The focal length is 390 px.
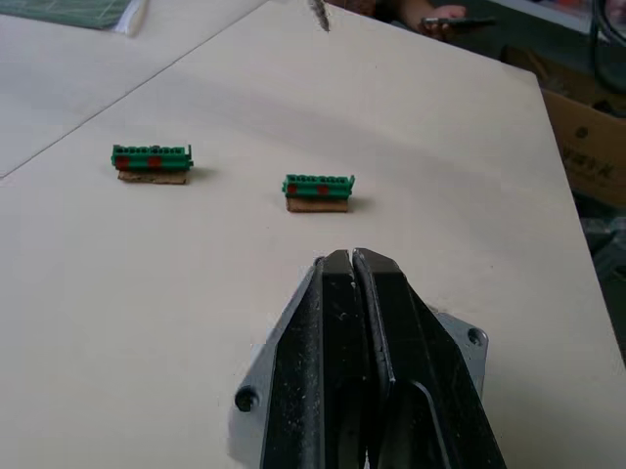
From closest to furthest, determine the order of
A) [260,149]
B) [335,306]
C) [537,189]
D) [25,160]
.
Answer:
[335,306], [25,160], [260,149], [537,189]

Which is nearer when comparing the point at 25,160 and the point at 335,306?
the point at 335,306

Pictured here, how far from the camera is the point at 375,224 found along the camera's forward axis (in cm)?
26.7

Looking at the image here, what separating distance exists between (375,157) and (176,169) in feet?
0.516

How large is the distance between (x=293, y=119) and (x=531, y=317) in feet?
0.765

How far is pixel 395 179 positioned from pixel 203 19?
299 millimetres

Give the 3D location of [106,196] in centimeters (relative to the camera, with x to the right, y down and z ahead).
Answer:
(-12.5, -2.2, 22.9)

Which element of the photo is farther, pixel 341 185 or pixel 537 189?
pixel 537 189

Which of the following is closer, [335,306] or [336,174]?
[335,306]

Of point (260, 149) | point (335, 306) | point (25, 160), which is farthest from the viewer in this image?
point (260, 149)

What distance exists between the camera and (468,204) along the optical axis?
0.307 m

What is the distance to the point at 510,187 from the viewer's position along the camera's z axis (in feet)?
1.115

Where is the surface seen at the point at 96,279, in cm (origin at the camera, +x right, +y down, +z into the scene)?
(-10.9, 2.3, 19.1)

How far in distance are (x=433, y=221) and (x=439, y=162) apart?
0.078m

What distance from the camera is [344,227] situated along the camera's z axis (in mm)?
258

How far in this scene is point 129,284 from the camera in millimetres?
193

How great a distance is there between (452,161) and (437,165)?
2.1 centimetres

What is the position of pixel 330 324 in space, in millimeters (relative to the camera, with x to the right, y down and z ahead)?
(3, 15, 64)

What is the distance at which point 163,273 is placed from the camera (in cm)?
20.3

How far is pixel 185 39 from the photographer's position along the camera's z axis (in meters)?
0.386

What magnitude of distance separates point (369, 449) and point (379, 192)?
24.0 centimetres

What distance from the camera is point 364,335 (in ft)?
0.211

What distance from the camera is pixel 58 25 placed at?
341mm
